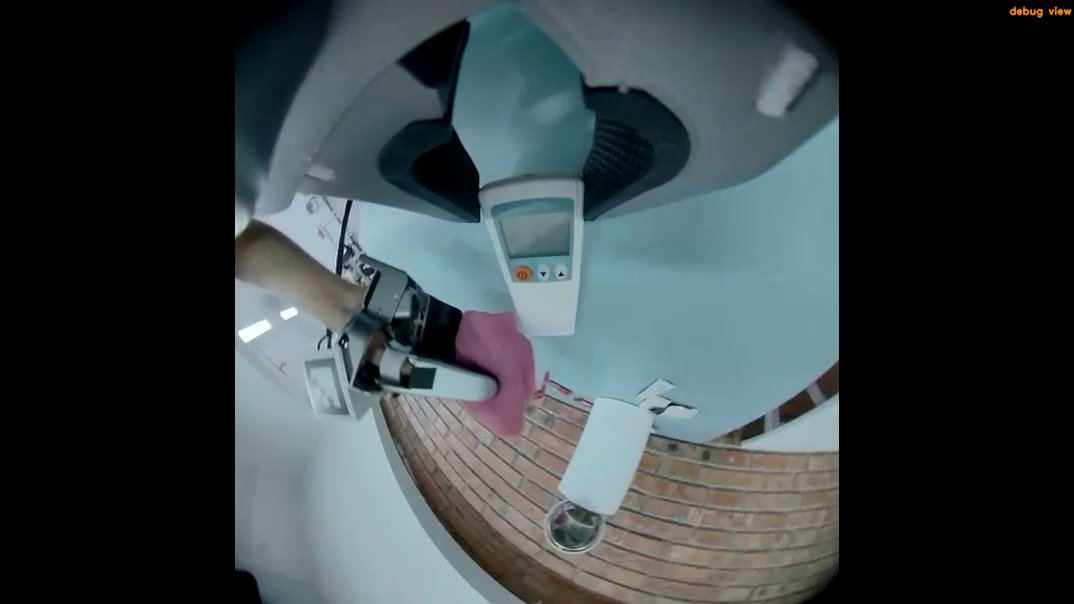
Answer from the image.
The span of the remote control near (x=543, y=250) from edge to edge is 5.1 centimetres.
